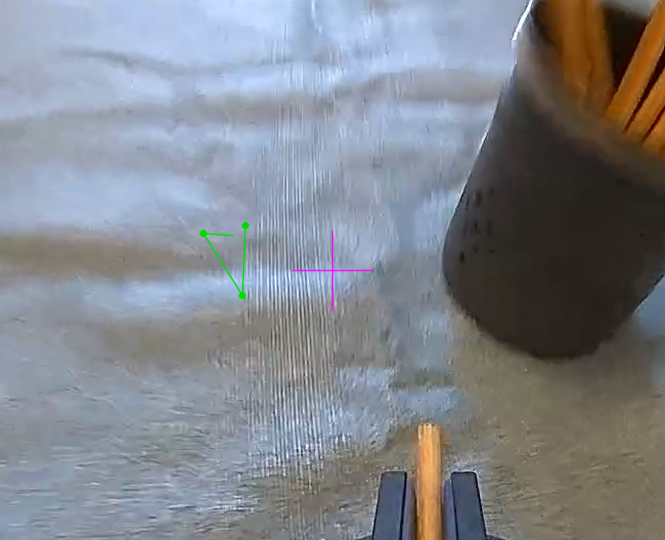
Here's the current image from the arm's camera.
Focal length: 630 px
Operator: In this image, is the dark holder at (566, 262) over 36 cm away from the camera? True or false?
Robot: false
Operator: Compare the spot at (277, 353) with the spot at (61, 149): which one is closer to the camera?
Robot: the spot at (277, 353)
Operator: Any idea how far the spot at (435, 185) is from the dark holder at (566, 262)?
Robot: 8.6 cm
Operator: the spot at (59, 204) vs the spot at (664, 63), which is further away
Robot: the spot at (59, 204)
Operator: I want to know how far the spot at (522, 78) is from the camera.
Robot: 16.3 cm
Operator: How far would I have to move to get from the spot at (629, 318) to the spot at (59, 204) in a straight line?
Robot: 22.9 cm
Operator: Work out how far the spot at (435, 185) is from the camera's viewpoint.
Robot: 25.6 cm
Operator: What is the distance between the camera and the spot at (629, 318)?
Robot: 22.4 cm
